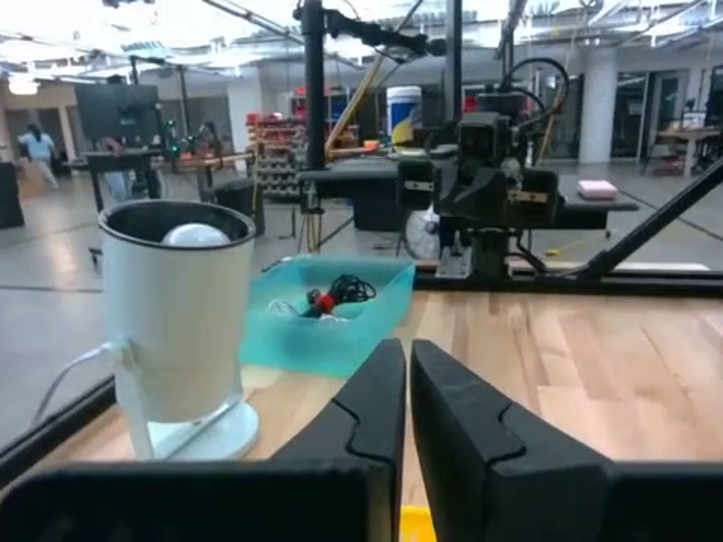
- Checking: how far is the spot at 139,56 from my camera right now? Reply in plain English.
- It's roughly 3.72 m from the lens.
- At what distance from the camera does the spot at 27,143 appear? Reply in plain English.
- 4.17 m from the camera.
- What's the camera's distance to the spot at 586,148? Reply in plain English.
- Its depth is about 3.42 m.
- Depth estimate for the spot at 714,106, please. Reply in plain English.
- It's about 3.37 m away.
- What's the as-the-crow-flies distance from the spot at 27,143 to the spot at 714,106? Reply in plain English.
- Somewhere around 5.39 m.
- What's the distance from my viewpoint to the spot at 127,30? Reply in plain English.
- It's roughly 3.73 m from the lens.
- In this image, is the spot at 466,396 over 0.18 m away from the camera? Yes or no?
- no
